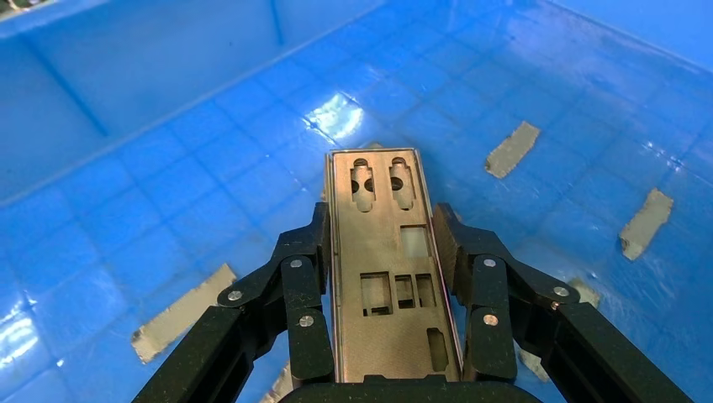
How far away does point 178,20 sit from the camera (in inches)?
7.36

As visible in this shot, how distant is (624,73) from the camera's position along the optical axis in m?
0.231

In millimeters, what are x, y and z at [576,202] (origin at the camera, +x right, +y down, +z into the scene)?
(108, -2, 179)

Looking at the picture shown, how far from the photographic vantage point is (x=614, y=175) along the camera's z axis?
0.616 ft

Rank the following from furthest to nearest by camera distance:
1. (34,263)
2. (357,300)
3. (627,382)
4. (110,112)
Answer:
(110,112), (34,263), (357,300), (627,382)

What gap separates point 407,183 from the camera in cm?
18.1

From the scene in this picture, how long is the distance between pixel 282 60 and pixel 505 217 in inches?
6.76

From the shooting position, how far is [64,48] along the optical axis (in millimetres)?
162

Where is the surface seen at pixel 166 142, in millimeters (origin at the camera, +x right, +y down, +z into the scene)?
(-108, -36, 205)

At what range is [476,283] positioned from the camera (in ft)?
0.342

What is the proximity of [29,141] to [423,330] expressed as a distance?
20.2cm

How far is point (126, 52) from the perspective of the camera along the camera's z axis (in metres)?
0.180

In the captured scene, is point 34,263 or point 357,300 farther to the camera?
point 34,263

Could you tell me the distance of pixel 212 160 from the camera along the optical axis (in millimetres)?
197

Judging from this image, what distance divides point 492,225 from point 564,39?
16.7cm

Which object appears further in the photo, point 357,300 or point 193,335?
point 357,300

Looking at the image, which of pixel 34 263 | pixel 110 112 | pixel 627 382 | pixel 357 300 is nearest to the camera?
pixel 627 382

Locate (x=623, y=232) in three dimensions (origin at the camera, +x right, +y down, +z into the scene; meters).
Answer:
(0.124, 0.012, 0.170)

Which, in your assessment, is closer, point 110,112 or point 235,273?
point 235,273

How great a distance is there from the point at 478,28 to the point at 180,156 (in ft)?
0.712

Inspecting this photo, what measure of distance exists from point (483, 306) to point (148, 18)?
19.7 centimetres

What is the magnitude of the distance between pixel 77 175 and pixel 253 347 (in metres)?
0.158

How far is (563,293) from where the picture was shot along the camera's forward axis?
102 mm
